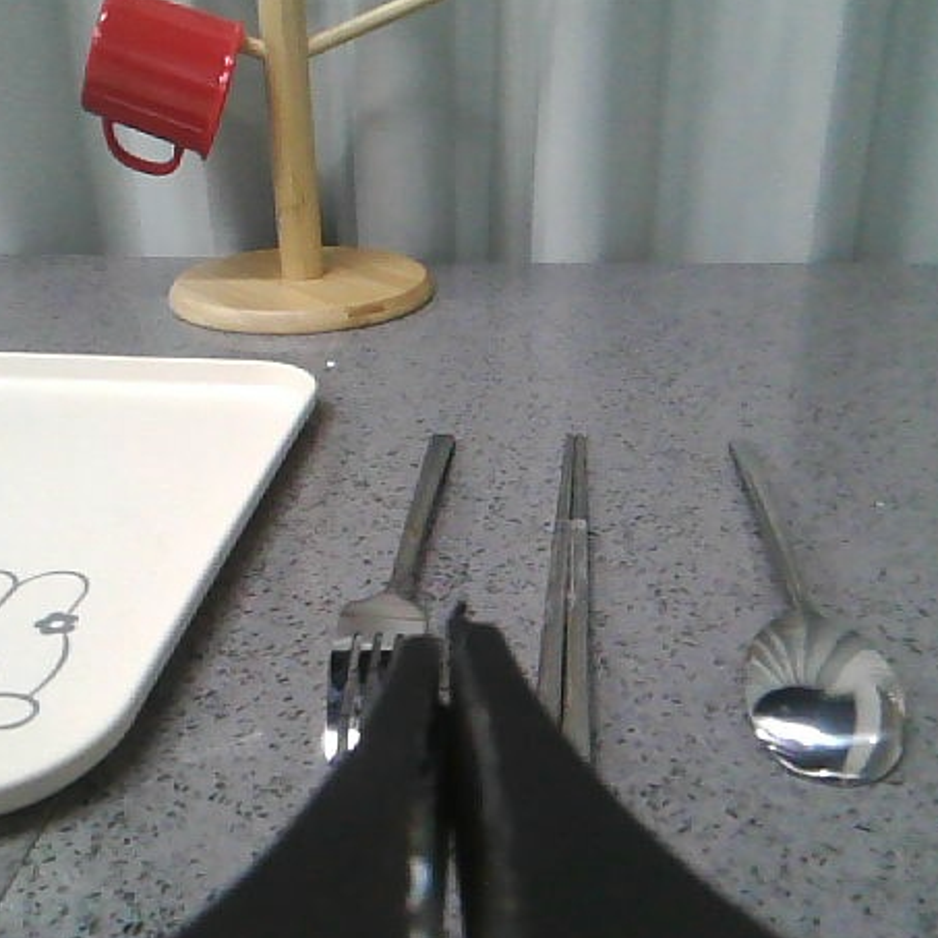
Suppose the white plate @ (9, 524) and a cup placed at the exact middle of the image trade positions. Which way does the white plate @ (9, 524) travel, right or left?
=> right
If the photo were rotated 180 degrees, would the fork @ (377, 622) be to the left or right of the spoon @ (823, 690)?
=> right
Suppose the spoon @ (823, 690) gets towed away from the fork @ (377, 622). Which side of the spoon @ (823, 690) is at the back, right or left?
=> left
